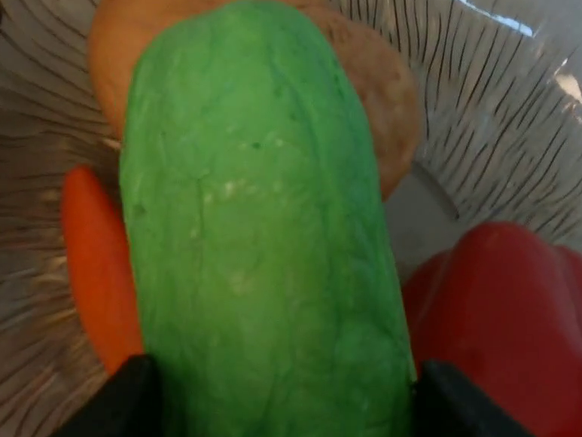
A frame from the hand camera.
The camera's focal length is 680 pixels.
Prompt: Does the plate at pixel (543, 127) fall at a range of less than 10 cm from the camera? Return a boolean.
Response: false

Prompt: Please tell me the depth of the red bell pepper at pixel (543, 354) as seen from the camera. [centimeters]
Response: 15 cm

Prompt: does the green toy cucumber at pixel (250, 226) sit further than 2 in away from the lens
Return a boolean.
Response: true

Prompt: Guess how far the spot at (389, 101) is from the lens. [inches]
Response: 7 in

